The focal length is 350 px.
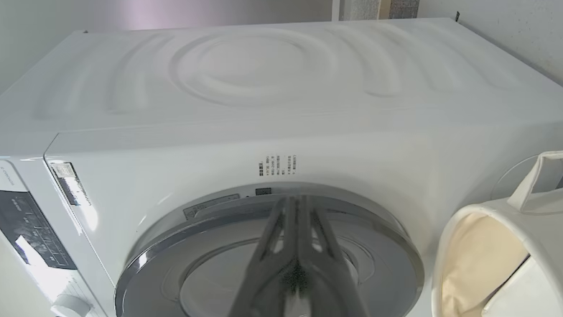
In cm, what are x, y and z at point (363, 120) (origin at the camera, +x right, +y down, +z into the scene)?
(10.6, -4.9, 45.0)

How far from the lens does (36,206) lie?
1.495 ft

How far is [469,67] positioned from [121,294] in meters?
0.643

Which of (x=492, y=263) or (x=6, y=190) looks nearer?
(x=6, y=190)

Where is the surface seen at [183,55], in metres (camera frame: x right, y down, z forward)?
(-0.170, -0.179, 0.619)

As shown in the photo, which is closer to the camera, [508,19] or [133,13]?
[508,19]

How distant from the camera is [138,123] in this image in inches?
17.78

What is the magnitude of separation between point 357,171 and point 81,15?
44.50 inches

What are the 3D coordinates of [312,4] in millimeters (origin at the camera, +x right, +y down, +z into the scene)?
(106, -537, 1219)

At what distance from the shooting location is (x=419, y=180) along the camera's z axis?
481 mm

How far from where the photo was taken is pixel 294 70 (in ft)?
1.863

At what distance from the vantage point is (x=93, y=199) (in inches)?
17.77

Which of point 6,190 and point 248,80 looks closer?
point 6,190

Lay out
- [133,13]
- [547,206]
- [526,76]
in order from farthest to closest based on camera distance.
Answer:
[133,13]
[526,76]
[547,206]

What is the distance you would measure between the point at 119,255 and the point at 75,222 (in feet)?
0.262

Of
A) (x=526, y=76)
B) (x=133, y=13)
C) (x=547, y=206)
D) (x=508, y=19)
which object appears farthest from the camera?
(x=133, y=13)

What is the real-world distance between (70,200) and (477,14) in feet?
2.680

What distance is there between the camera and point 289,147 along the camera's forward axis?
430mm

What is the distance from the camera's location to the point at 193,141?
423 mm

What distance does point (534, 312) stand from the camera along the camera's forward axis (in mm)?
503

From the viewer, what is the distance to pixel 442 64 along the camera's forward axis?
586mm

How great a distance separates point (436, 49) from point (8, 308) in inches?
84.65

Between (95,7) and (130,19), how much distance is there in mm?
108
